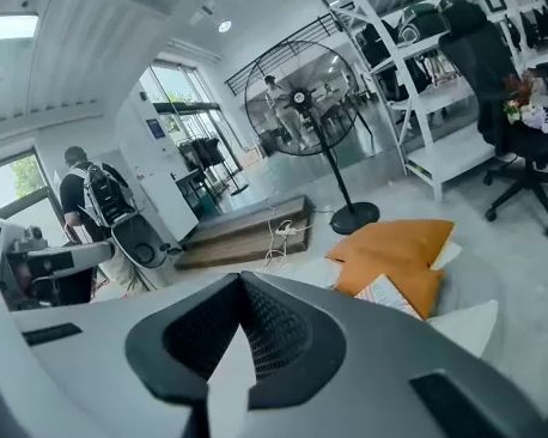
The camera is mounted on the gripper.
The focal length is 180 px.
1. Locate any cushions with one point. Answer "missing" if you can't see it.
(399, 245)
